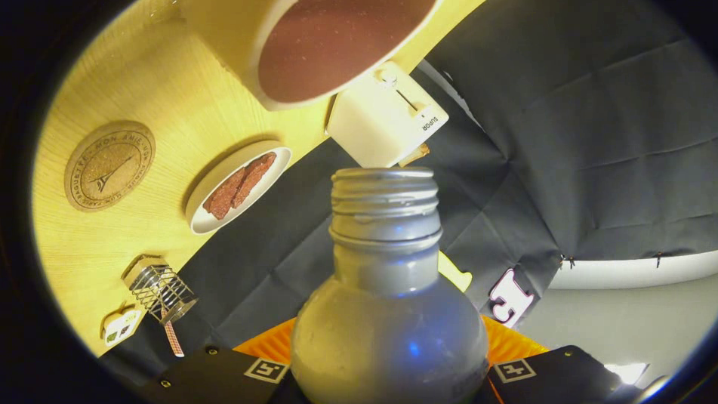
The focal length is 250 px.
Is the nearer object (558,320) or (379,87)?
(379,87)

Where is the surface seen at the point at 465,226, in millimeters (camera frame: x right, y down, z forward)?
(381, 99, 829)

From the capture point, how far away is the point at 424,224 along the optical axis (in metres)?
0.069

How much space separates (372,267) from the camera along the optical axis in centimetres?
6.7

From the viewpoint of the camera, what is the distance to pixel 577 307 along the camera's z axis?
1320 mm

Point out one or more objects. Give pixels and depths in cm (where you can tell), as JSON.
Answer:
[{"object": "cork coaster", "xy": [109, 165]}, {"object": "snack dish", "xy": [238, 186], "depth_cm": 33.6}, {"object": "wooden table", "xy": [152, 90]}, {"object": "cup", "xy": [326, 18]}, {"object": "uncapped bottle", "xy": [386, 320], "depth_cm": 6.1}]

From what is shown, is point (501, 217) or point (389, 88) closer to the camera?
point (389, 88)

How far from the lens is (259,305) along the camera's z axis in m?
0.583

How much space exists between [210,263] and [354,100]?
56.4 centimetres

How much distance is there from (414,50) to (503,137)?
2.108 ft

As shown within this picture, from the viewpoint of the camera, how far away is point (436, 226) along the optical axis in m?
0.072

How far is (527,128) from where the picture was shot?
72.3 centimetres

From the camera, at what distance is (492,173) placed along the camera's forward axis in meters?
0.897

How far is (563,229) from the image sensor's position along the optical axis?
0.935 meters

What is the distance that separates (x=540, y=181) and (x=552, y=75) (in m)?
0.552

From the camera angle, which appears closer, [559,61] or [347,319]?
[347,319]

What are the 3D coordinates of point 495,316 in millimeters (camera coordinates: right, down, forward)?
(596, 596, 874)

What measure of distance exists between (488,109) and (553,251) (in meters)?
0.985
